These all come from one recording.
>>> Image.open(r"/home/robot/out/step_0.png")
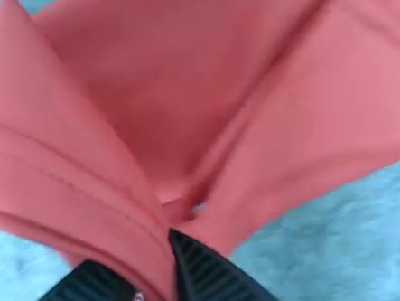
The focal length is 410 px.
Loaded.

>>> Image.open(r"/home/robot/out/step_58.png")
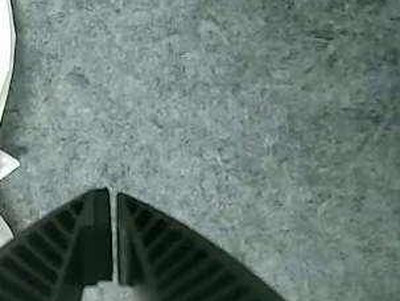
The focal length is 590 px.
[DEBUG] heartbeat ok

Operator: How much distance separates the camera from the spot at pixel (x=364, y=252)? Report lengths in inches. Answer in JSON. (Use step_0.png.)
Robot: {"estimate_in": 8.6}
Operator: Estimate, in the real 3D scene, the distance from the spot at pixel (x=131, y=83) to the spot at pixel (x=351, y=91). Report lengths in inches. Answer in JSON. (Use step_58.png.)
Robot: {"estimate_in": 3.8}
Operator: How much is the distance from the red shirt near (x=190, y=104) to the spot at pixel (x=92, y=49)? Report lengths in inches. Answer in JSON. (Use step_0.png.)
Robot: {"estimate_in": 1.9}
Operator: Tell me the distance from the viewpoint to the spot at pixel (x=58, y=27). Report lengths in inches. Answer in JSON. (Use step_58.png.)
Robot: {"estimate_in": 10.3}
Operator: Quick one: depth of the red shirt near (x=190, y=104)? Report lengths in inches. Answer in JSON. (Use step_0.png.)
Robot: {"estimate_in": 7.2}
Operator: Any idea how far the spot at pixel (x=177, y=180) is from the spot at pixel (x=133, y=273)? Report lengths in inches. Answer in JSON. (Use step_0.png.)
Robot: {"estimate_in": 3.4}
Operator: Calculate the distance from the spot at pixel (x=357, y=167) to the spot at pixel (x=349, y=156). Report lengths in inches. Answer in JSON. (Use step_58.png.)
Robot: {"estimate_in": 0.2}
